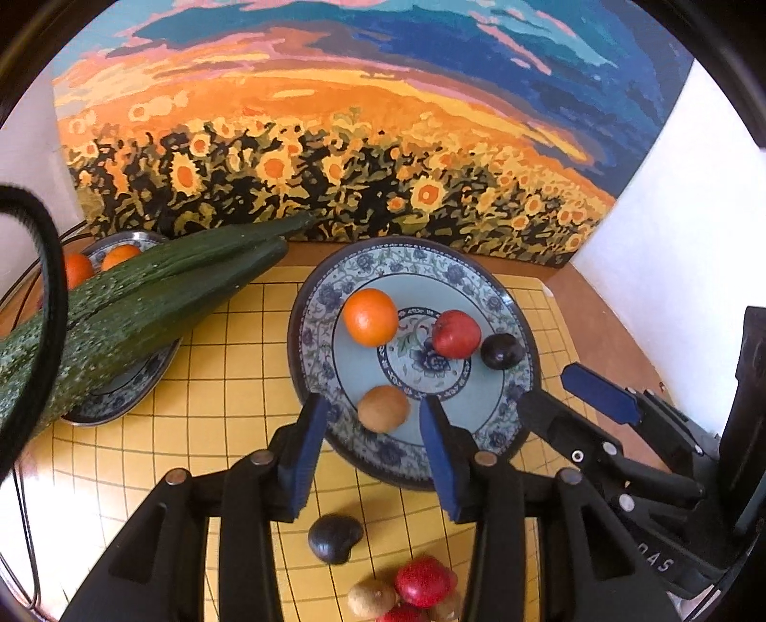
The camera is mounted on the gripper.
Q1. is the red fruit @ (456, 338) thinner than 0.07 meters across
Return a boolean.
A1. True

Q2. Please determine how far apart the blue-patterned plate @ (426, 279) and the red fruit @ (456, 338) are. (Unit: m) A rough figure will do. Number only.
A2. 0.06

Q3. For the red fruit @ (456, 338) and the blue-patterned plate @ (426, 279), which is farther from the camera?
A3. blue-patterned plate

